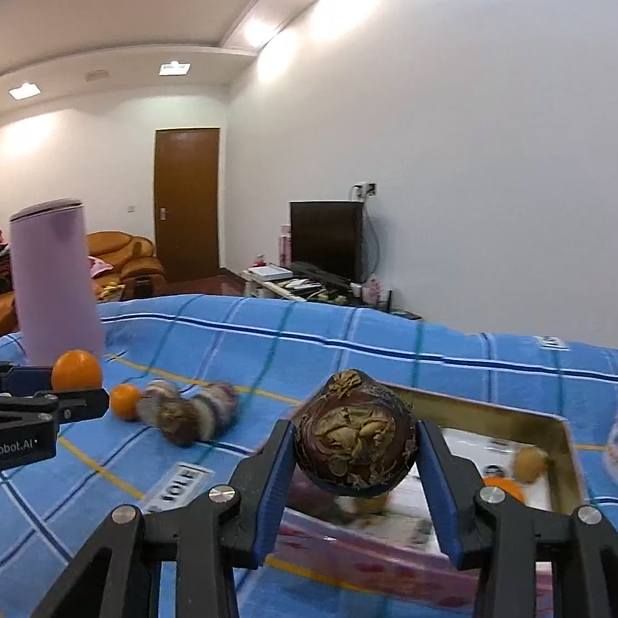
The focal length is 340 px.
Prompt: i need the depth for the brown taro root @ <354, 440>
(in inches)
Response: Roughly 4.0 in

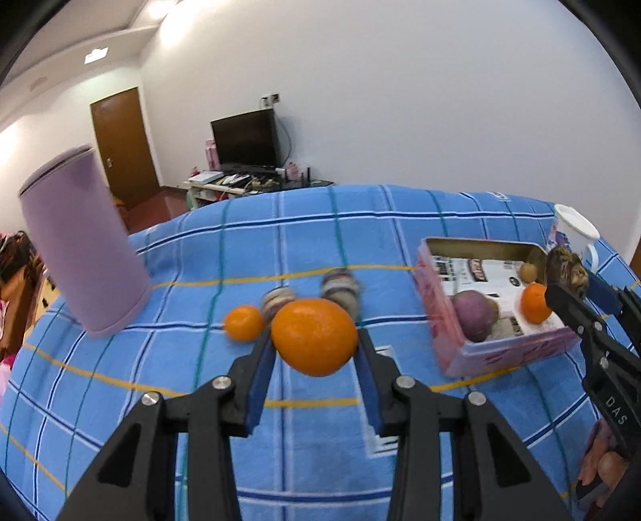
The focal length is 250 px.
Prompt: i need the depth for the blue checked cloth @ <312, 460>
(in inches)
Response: Roughly 5.4 in

